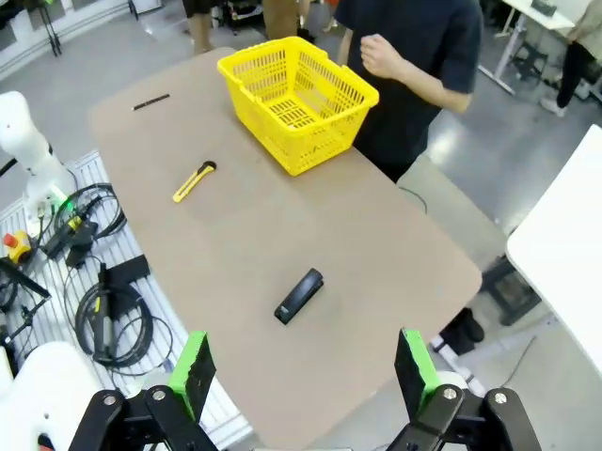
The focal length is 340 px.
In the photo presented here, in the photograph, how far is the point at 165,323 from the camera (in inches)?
30.50

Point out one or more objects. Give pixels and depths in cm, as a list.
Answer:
- yellow basket [295,100]: 96.8 cm
- yellow-and-black utility knife [195,181]: 80.2 cm
- black stapler [299,296]: 62.9 cm

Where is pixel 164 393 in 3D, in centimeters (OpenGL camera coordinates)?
(-4.1, -4.8, -8.8)

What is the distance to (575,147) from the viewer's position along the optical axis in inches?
95.82

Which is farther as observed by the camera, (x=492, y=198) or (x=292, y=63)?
(x=492, y=198)

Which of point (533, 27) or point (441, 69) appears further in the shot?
point (533, 27)

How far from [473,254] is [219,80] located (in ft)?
5.367

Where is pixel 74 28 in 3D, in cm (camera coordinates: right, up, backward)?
(-271.5, 245.4, -288.4)

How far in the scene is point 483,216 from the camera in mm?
1972

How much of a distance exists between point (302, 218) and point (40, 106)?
3.093 meters

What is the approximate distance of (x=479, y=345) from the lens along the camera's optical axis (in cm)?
154.5

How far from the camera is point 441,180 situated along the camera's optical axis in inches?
82.08

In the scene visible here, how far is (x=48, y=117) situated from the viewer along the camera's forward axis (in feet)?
7.367

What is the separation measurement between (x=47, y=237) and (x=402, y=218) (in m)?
1.025

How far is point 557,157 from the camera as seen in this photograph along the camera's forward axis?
233.5 cm

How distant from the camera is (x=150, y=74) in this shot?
2493 mm

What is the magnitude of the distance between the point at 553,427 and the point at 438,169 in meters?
1.803
